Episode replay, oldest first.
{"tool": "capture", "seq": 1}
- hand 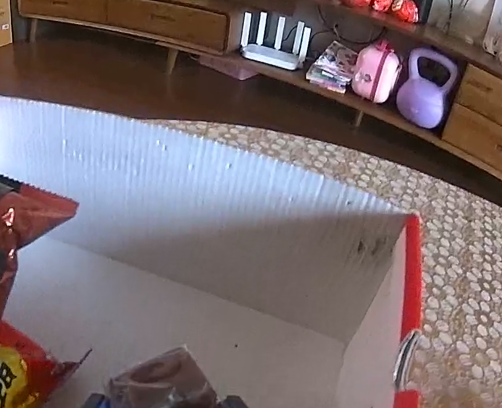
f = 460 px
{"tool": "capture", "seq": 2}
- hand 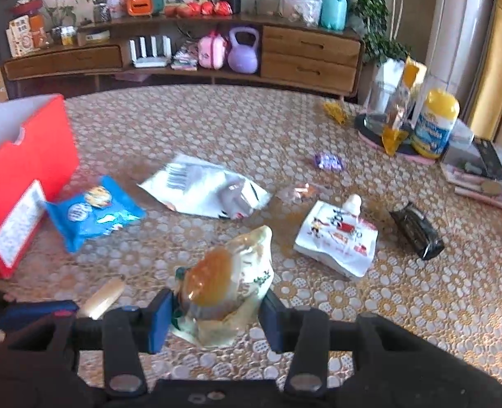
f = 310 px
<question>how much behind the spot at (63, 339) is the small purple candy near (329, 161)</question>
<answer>The extra depth of the small purple candy near (329, 161) over the spot at (63, 339) is 33 cm.</answer>
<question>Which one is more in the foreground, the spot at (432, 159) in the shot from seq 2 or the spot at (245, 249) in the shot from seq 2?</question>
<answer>From the camera's viewpoint, the closer of the spot at (432, 159) in the shot from seq 2 and the spot at (245, 249) in the shot from seq 2 is the spot at (245, 249) in the shot from seq 2.</answer>
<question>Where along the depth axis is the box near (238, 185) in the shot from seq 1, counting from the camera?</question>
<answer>Looking through the camera, the box near (238, 185) in the shot from seq 1 is about 26 cm away.</answer>
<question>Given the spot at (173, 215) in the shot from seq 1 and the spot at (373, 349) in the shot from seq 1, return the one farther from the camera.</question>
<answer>Between the spot at (373, 349) in the shot from seq 1 and the spot at (173, 215) in the shot from seq 1, the one that lies farther from the camera is the spot at (173, 215) in the shot from seq 1.</answer>
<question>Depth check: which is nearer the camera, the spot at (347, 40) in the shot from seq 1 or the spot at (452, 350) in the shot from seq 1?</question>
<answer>Comparing how far the spot at (347, 40) in the shot from seq 1 and the spot at (452, 350) in the shot from seq 1 are from the camera, the nearer is the spot at (452, 350) in the shot from seq 1.</answer>
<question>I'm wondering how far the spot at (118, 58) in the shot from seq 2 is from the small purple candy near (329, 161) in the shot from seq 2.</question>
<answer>distance from the small purple candy near (329, 161) in the shot from seq 2 to the spot at (118, 58) in the shot from seq 2 is roughly 173 cm</answer>
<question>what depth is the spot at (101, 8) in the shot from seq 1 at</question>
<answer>From where the picture was taken, the spot at (101, 8) in the shot from seq 1 is about 183 cm away.</answer>
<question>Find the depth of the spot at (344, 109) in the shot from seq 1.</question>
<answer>From where the picture was taken, the spot at (344, 109) in the shot from seq 1 is about 187 cm away.</answer>
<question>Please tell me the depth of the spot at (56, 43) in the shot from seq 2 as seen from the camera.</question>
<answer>From the look of it, the spot at (56, 43) in the shot from seq 2 is 169 cm from the camera.</answer>
